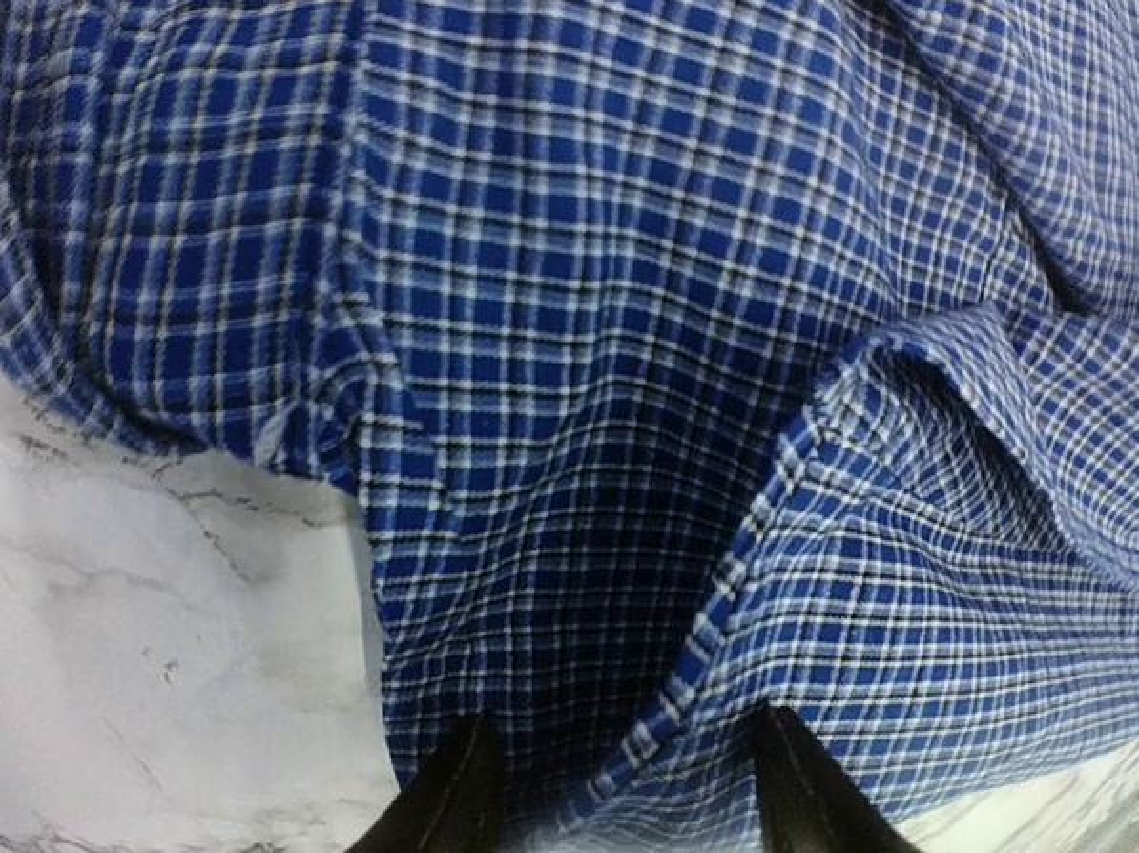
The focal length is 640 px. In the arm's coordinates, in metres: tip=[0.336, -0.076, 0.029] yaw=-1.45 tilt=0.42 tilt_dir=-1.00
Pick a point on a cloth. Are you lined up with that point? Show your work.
Cloth: pixel (731, 313)
Where the gripper would land: (628, 742)
Error right in the image ≈ 0.020 m
Error up in the image ≈ 0.065 m
Image right, in the arm's axes = (cos(yaw), sin(yaw)) = (cos(-1.45), sin(-1.45)) = (0.121, -0.993)
Image up, in the arm's axes = (-sin(yaw), cos(yaw)) = (0.993, 0.121)
Move = error right · image right + error up · image up = 0.020 · (0.121, -0.993) + 0.065 · (0.993, 0.121) = (0.067, -0.012) m
Goal = tip + move = (0.336, -0.076) + (0.067, -0.012) = (0.403, -0.088) m
Distance to move = √(0.067² + (-0.012)²) = 0.068 m
Lined up (within 0.02 m)? 0.068 ≥ 0.02, so no
